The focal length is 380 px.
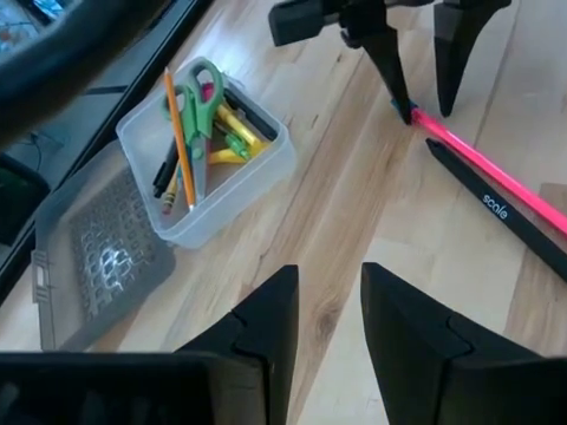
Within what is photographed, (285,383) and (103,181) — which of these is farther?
(103,181)

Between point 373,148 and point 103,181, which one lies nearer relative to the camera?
point 373,148

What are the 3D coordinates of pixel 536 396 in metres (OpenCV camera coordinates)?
(0.026, 0.019, 0.038)

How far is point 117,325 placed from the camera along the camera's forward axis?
33.1cm

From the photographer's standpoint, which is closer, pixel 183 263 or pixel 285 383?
pixel 285 383

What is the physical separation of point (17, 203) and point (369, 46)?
2.971 m

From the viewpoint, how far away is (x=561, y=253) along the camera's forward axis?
0.612 feet

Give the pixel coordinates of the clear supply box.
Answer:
[206, 141]

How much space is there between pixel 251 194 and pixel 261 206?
14 mm

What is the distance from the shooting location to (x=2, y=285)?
1.480 feet

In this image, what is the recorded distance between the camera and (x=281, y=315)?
0.241 feet

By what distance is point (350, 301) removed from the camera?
0.238 metres

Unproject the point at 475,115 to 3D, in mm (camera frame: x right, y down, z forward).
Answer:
(134, -68, 261)

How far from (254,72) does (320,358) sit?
1.058 ft

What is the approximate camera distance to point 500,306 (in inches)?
7.66

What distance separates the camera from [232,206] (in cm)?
30.8

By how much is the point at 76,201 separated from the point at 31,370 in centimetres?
48.9

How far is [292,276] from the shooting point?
95 millimetres
